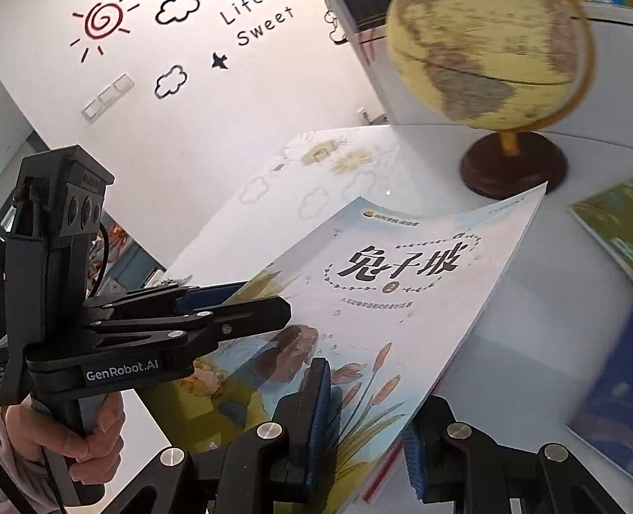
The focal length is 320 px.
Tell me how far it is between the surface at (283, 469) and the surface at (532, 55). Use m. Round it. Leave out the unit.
0.28

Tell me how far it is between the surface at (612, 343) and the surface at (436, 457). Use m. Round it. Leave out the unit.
0.21

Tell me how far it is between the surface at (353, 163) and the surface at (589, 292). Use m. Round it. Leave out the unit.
0.40

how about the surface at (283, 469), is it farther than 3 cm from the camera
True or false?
true

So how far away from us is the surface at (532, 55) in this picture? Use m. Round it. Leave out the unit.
0.16

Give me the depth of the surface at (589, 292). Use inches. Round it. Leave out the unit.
7

